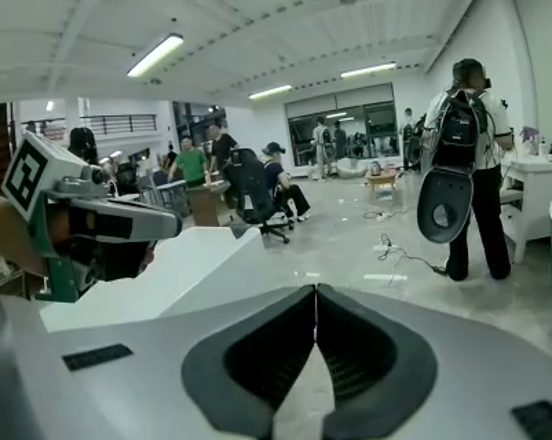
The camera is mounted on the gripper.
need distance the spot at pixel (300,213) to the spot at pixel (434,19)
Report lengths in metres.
3.777 metres.
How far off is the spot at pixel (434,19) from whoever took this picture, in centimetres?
167.4 centimetres.
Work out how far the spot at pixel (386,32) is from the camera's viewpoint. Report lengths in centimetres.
227.6 centimetres.
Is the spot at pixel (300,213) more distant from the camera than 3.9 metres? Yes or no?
No.
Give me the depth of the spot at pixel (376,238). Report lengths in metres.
2.041 metres.
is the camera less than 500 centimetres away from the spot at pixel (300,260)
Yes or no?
Yes.
